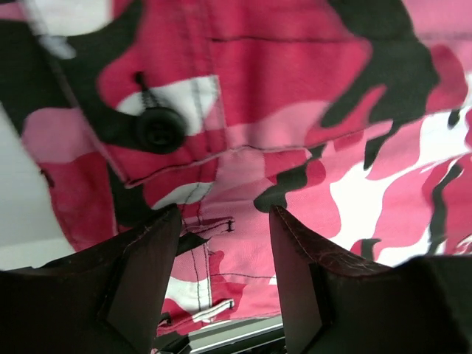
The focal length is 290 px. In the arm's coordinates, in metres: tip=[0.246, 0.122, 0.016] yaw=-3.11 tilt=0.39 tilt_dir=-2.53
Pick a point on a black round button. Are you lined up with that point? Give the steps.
Black round button: at (161, 125)
Going straight down, the gripper lands at: (220, 212)
Error right in the picture ≈ -0.021 m
Error up in the picture ≈ 0.054 m
Picture right, in the arm's axes = (cos(yaw), sin(yaw)) = (cos(-3.11), sin(-3.11)) = (-1.000, -0.032)
Picture up, in the arm's axes = (-sin(yaw), cos(yaw)) = (0.032, -1.000)
Move = error right · picture right + error up · picture up = -0.021 · (-1.000, -0.032) + 0.054 · (0.032, -1.000) = (0.023, -0.053) m
New position = tip + move = (0.246, 0.122) + (0.023, -0.053) = (0.269, 0.069) m
Length of the move = √(0.023² + (-0.053)²) = 0.058 m
Lined up (within 0.02 m)? 0.058 ≥ 0.02, so no
